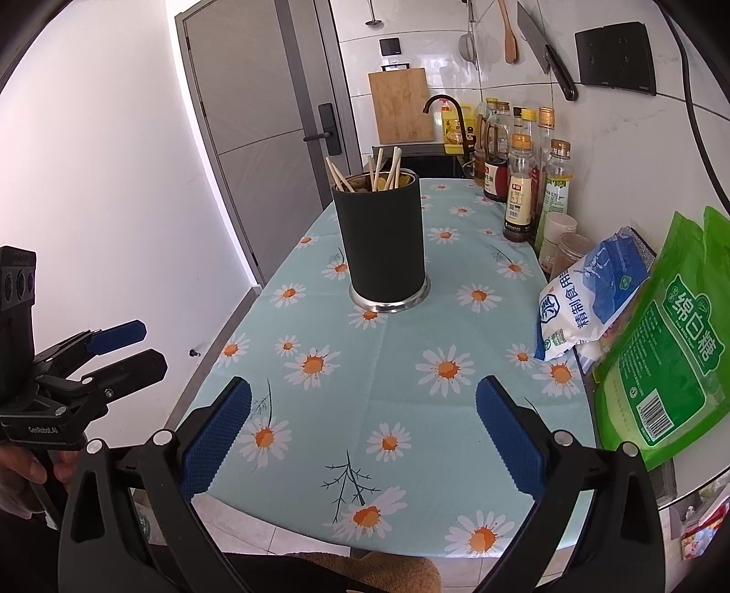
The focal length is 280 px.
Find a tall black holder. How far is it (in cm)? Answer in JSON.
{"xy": [381, 225], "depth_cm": 30.7}
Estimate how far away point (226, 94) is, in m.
1.097
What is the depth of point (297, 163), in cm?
135.9
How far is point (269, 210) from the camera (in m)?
1.588
